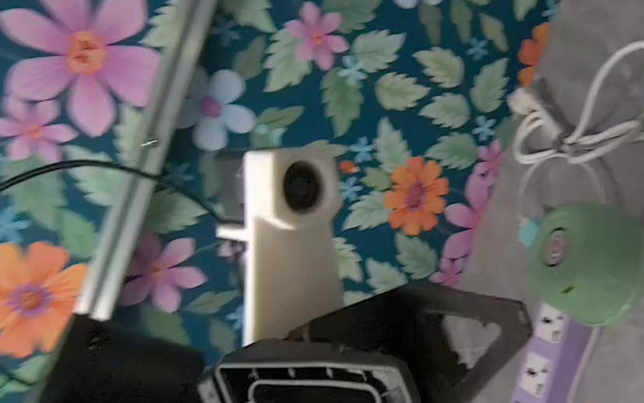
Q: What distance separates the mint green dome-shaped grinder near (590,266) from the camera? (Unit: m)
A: approx. 0.331m
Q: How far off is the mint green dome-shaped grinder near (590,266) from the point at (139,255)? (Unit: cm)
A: approx. 53.7cm
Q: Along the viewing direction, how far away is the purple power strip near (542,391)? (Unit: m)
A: approx. 0.436m
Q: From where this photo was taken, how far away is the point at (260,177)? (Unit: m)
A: approx. 0.236m
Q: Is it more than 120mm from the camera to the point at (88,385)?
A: yes
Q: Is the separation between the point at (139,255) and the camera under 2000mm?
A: yes
